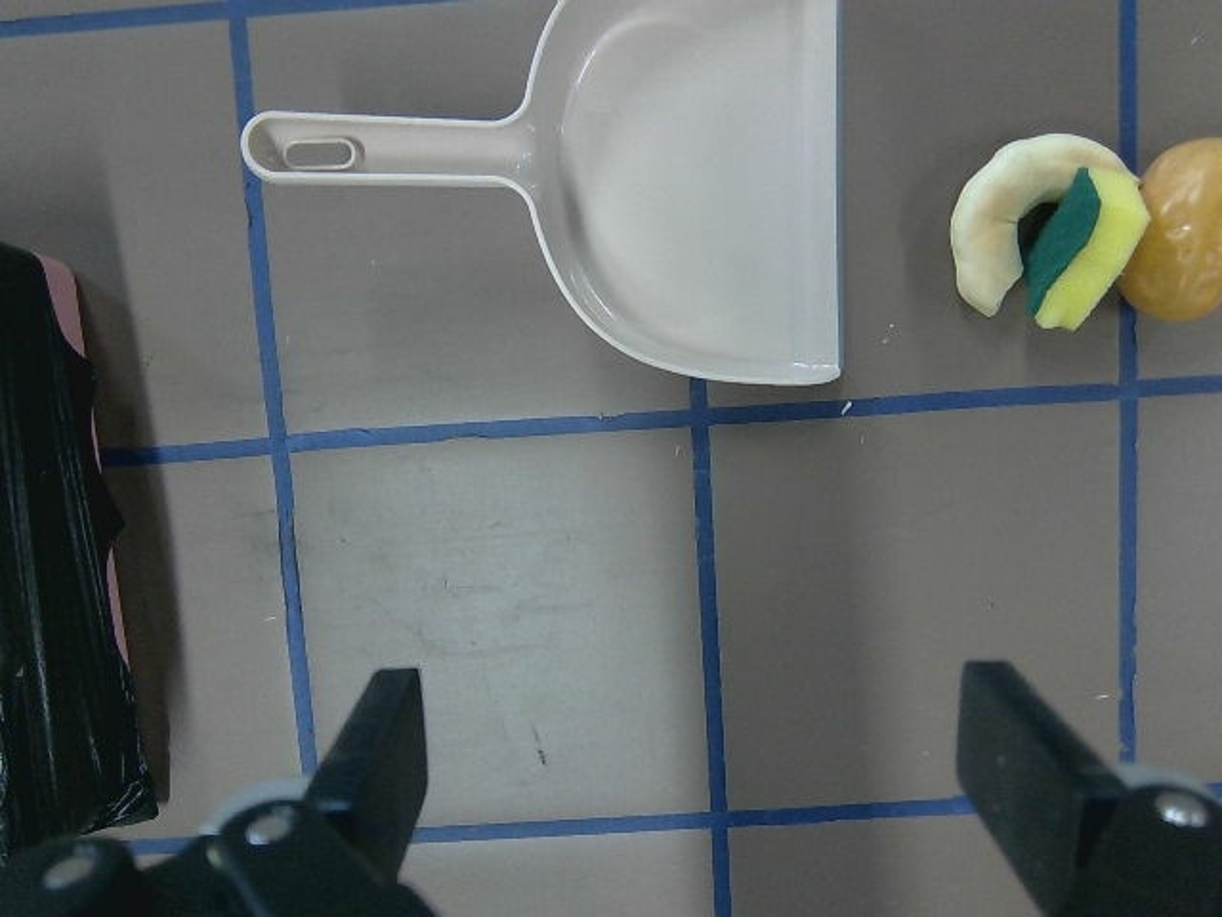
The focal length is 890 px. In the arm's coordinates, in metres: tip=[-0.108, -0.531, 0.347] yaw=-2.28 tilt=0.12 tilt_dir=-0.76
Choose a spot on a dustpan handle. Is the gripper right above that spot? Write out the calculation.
Dustpan handle: pixel (291, 148)
Spot straight below the gripper: (658, 469)
Gap right in the picture ≈ -0.169 m
Gap up in the picture ≈ 0.160 m
Picture right, in the arm's axes = (cos(yaw), sin(yaw)) = (cos(-2.28), sin(-2.28)) = (-0.651, -0.759)
Picture up, in the arm's axes = (-sin(yaw), cos(yaw)) = (0.759, -0.651)
Move = gap right × picture right + gap up × picture up = -0.169 × (-0.651, -0.759) + 0.160 × (0.759, -0.651) = (0.231, 0.024) m
New position = tip + move = (-0.108, -0.531) + (0.231, 0.024) = (0.123, -0.507) m
Length of the move = √(0.231² + 0.024²) = 0.232 m
Lined up (within 0.02 m)? 0.232 ≥ 0.02, so no
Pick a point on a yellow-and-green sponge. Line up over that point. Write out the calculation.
Yellow-and-green sponge: pixel (1083, 247)
Spot straight below the gripper: (658, 469)
Gap right in the picture ≈ 0.206 m
Gap up in the picture ≈ 0.111 m
Picture right, in the arm's axes = (cos(yaw), sin(yaw)) = (cos(-2.28), sin(-2.28)) = (-0.651, -0.759)
Picture up, in the arm's axes = (-sin(yaw), cos(yaw)) = (0.759, -0.651)
Move = gap right × picture right + gap up × picture up = 0.206 × (-0.651, -0.759) + 0.111 × (0.759, -0.651) = (-0.050, -0.229) m
New position = tip + move = (-0.108, -0.531) + (-0.050, -0.229) = (-0.158, -0.760) m
Length of the move = √((-0.050)² + (-0.229)²) = 0.234 m
Already lined up (within 0.02 m)? 0.234 ≥ 0.02, so no
